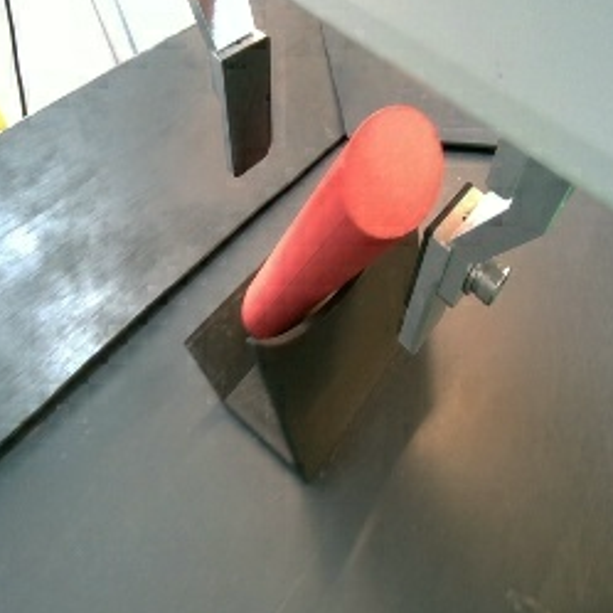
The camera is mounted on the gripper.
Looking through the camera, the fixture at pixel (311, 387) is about 189 mm away.
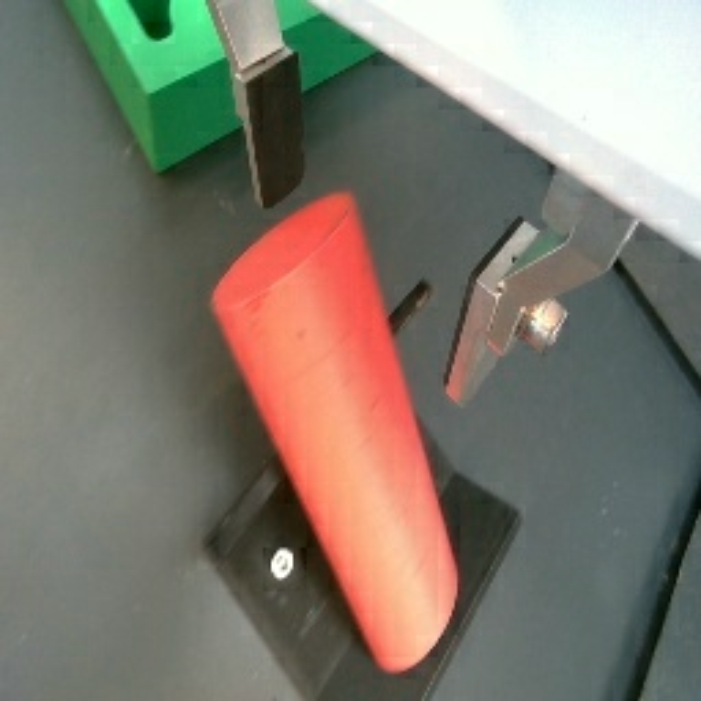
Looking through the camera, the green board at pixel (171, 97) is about 204 mm away.
